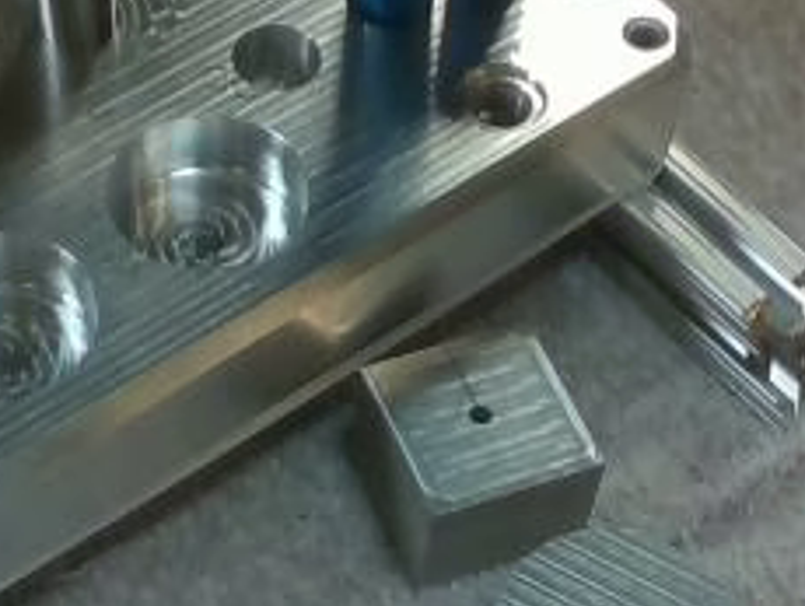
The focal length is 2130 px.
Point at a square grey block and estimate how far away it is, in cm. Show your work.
Pixel: (474, 453)
Edges: (371, 496), (571, 403)
Size in the image = sqrt((571 - 371)^2 + (496 - 403)^2) = 221 px
Physical size ≈ 4.4 cm
Depth = focal length * physical size / size in the image = 2130 * 4.4 / 221 = 42.4 cm
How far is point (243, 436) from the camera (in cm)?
41.8
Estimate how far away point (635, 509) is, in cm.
44.6
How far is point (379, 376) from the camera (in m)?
0.42
